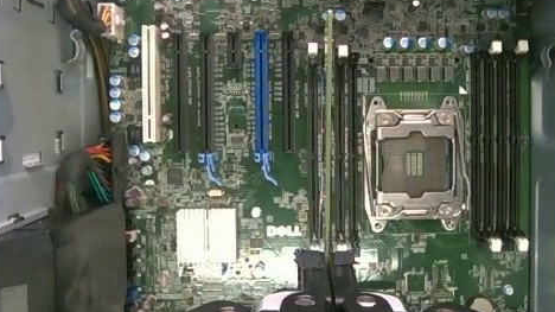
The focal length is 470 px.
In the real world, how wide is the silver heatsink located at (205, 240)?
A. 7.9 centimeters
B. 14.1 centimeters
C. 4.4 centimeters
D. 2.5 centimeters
C
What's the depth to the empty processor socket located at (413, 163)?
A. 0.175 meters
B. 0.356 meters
B
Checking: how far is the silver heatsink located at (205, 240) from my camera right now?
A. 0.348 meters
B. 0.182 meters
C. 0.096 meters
A
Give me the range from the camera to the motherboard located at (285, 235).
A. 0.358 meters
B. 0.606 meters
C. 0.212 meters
A
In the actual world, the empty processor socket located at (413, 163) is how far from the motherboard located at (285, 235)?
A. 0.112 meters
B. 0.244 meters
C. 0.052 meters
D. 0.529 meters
A
